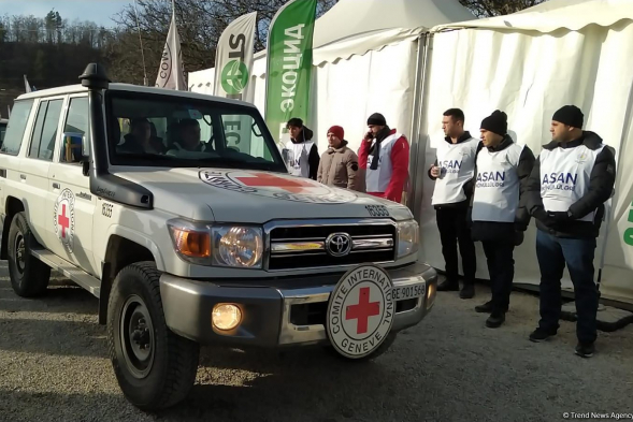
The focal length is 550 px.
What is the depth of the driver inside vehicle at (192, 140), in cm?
412.5
